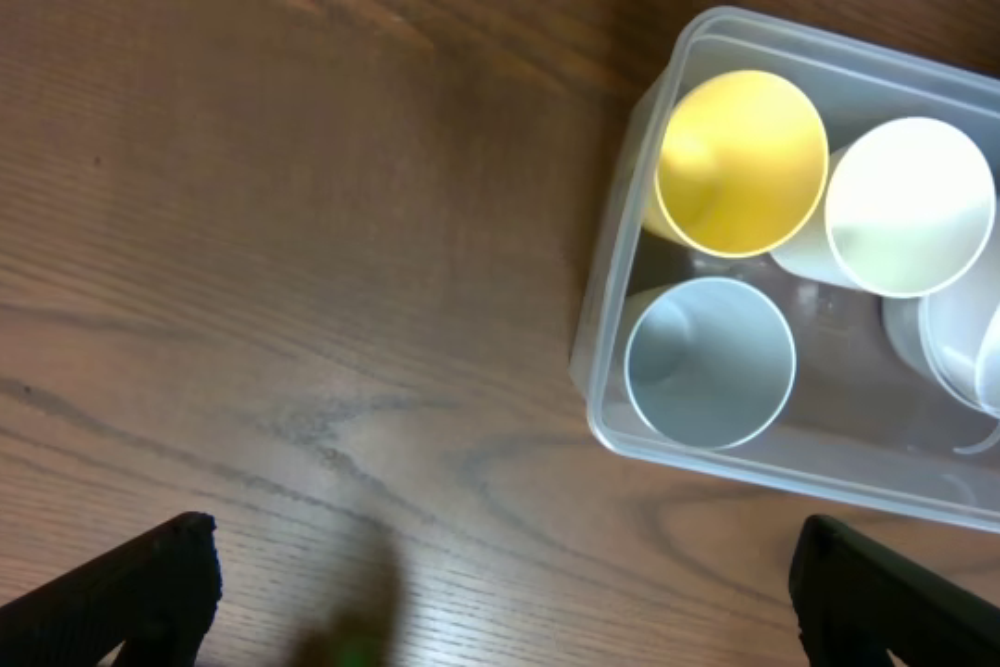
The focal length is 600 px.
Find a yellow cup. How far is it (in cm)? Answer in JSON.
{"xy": [745, 151], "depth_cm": 29.3}
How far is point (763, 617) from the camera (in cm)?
37.3
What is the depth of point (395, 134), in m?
0.322
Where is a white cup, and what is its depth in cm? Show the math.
Position in the image: (889, 241)
Endpoints: (832, 174), (971, 262)
Size in pixels = √((971 - 832)² + (262 - 174)²) = 165 px
Real size ≈ 7.2 cm
Distance from the camera = focal length · real size / size in pixels = 600 · 7.2 / 165 = 26.2 cm
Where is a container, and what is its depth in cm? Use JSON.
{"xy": [876, 443], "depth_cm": 36.5}
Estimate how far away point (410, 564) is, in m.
0.349
